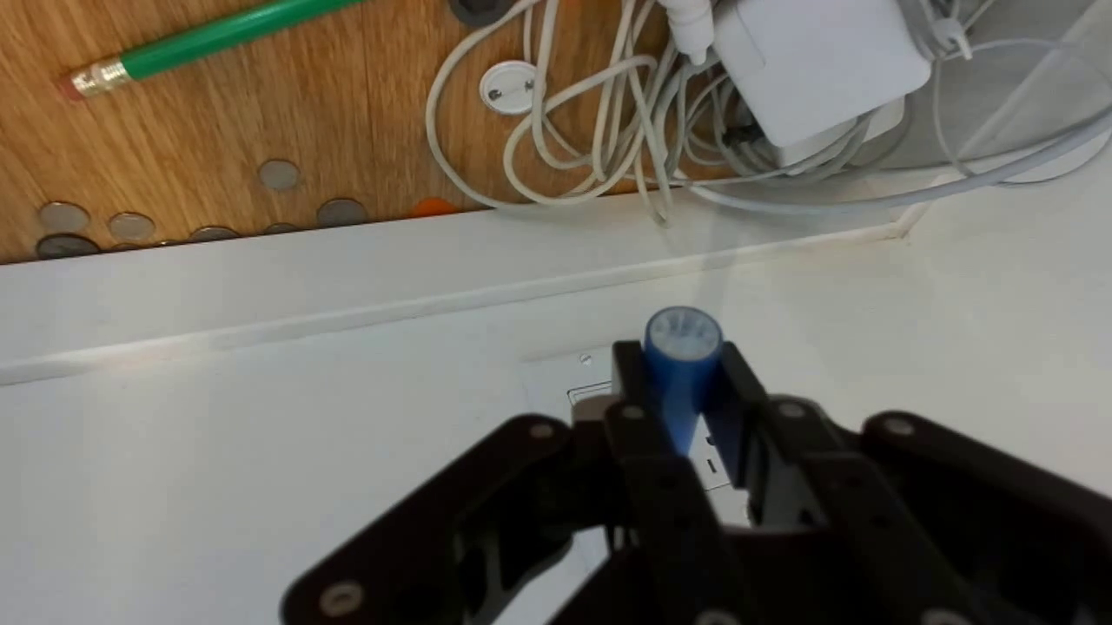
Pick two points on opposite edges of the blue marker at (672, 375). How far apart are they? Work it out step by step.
True span ≈ 1.6 cm
Edge pixels: (648, 368), (708, 387)
Apparent span = sqrt((708 - 648)^2 + (387 - 368)^2) = 63 px
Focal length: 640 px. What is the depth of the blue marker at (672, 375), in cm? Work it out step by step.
Distance = focal length * true span / apparent span = 640 * 1.6 / 63 = 16.3 cm
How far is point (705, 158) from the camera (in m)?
0.38
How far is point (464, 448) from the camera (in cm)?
29.5
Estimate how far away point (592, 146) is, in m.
0.35
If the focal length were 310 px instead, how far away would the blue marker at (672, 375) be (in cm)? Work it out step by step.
Distance = focal length * true span / apparent span = 310 * 1.6 / 63 = 7.9 cm
